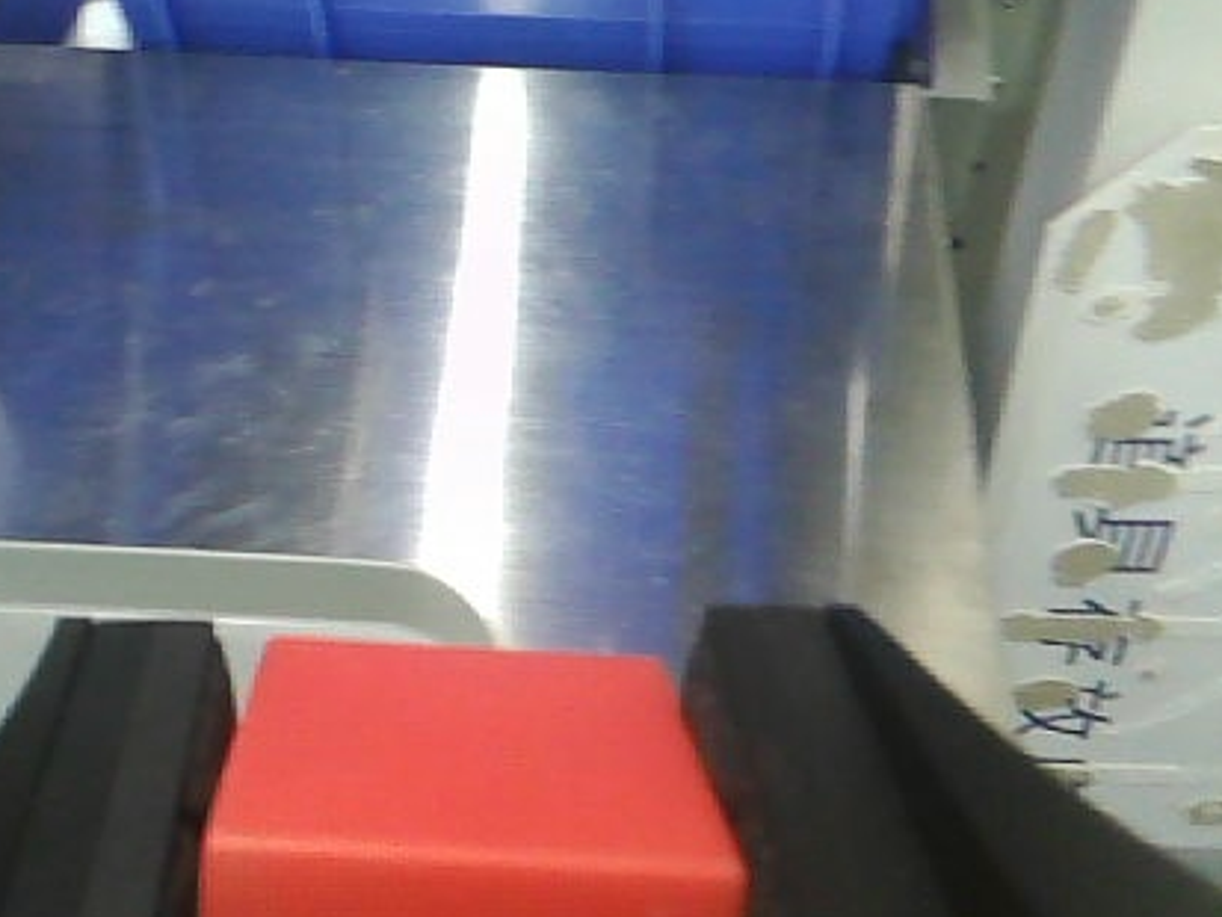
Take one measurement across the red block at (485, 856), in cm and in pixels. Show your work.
Physical size ≈ 3.3 cm
Edges: (202, 856), (741, 856)
Size in pixels = 741 - 202 = 539 px
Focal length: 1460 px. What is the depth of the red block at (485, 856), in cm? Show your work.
Distance = focal length × physical size / size in pixels = 1460 × 3.3 / 539 = 8.9 cm
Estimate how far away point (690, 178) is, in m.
0.505
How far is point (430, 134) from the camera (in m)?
0.532
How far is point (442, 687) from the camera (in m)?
0.108
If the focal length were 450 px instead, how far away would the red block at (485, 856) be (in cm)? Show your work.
Distance = focal length × physical size / size in pixels = 450 × 3.3 / 539 = 2.8 cm
